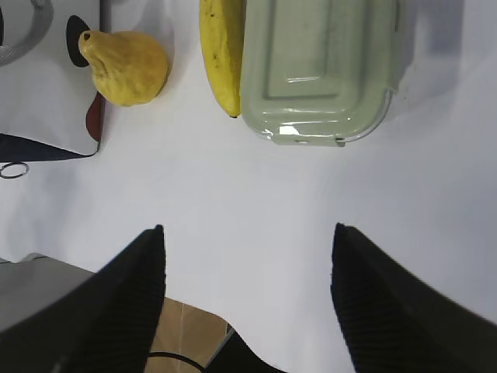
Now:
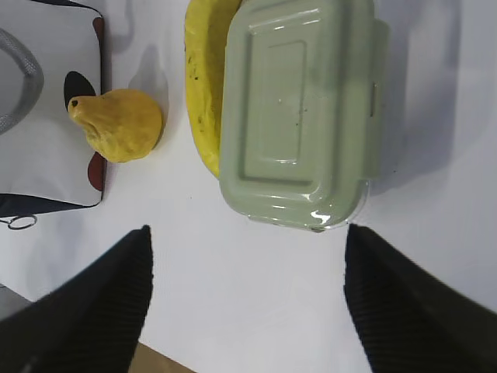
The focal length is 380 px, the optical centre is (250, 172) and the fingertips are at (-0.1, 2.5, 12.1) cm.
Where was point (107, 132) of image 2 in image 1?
[116, 70]
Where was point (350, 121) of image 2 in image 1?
[377, 34]
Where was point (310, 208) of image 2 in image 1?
[336, 119]
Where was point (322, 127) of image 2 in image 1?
[349, 42]
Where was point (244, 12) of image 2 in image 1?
out of view
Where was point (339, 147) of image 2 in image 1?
[366, 59]
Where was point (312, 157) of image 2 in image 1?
[339, 71]
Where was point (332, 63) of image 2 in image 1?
out of view
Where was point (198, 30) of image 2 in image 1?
out of view
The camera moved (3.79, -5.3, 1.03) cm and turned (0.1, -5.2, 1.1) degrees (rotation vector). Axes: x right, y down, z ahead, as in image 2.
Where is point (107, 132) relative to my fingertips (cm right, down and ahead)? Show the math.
Match in image 1: (116, 70)
Lens distortion: small
With the camera's turn undone = (116, 70) rotated by (-0.1, 5.2, -1.1) degrees = (152, 76)
Parallax in y = 76 − 132 = -56 px
Pixels from centre = 76 − 172 = -96 px
Depth = (focal length × move down − pixels from centre × move ahead) / parallax = (380 × (-5.3) − (-96) × 1.03) / (-56) = (-2014 − (-98.88)) / (-56) = -1915.12 / (-56) = 34.2 cm
Right of the camera ≈ -12.7 cm
Down from the camera ≈ -3.5 cm
Offset = (right, down, depth) − fingertips = (-12.7, -3.5, 34.2) − (-0.1, 2.5, 12.1) = (-12.6, -6.0, 22.1) cm
Between the fingers? no
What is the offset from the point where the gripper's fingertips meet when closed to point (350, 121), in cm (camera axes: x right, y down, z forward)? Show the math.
Match in image 1: (377, 34)
Lens distortion: small
With the camera's turn undone = (377, 34) rotated by (-0.1, 5.2, -1.1) degrees = (414, 27)
Parallax in y = 27 − 121 = -94 px
Pixels from centre = 27 − 172 = -145 px
Depth = (focal length × move down − pixels from centre × move ahead) / parallax = (380 × (-5.3) − (-145) × 1.03) / (-94) = (-2014 − (-149.35)) / (-94) = -1864.65 / (-94) = 19.8 cm
Right of the camera = (x − centre x) × depth / focal length = (350 − 250) × 19.8 / 380 = 5.2 cm
Down from the camera = (y − centre y) × depth / focal length = (121 − 172) × 19.8 / 380 = -2.7 cm
Offset = (right, down, depth) − fingertips = (5.2, -2.7, 19.8) − (-0.1, 2.5, 12.1) = (5.3, -5.2, 7.7) cm
Between the fingers? no
